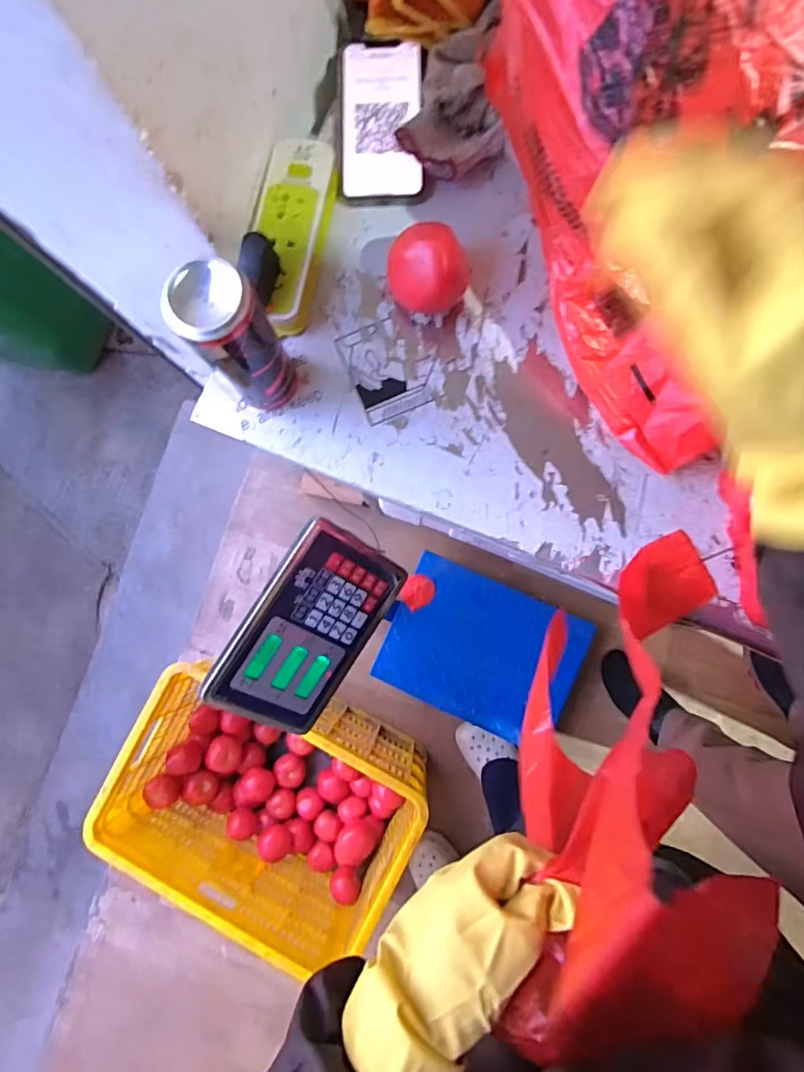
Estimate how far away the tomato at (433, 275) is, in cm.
43.3
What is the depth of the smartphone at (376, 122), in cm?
46.3
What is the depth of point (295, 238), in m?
0.43
